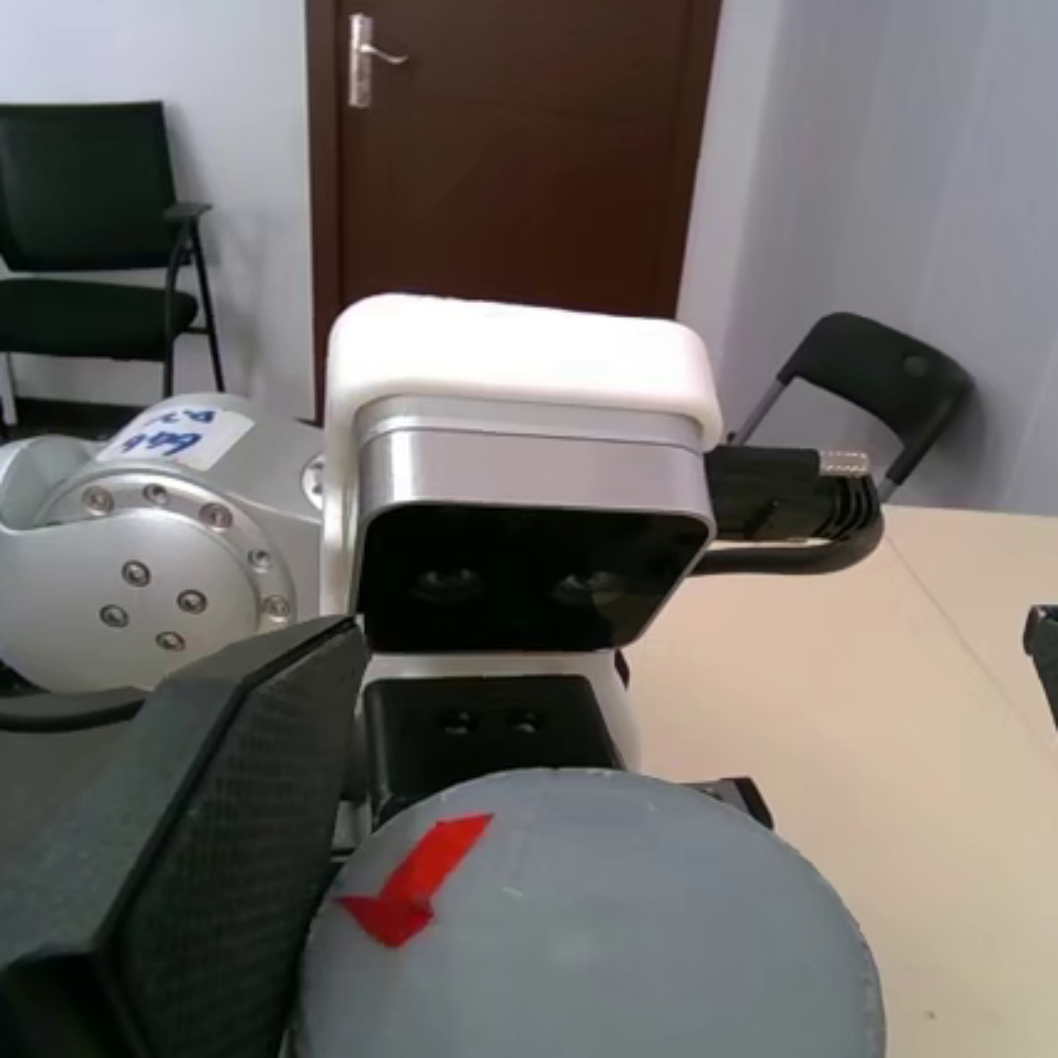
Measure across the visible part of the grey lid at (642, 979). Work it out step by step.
Real size ≈ 4.7 cm
Endpoints: (303, 979), (875, 979)
Size in the image = 875 − 303 = 572 px
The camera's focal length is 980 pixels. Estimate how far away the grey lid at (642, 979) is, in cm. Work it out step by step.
Distance = focal length × real size ÷ size in the image = 980 × 4.7 ÷ 572 = 8.1 cm
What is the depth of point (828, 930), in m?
0.09
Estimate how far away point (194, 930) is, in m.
0.06
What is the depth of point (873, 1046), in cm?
7.7
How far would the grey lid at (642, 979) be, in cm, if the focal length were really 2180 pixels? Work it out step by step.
Distance = focal length × real size ÷ size in the image = 2180 × 4.7 ÷ 572 = 17.9 cm
